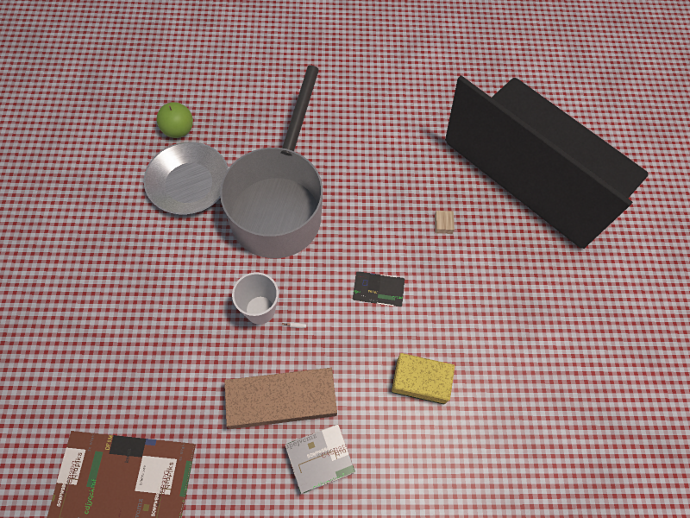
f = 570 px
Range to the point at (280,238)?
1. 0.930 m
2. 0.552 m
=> 1
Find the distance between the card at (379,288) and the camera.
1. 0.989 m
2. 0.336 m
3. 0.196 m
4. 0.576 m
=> 1
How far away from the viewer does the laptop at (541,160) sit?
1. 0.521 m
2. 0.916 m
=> 2
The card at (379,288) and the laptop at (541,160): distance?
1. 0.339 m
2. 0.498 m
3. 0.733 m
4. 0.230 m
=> 1
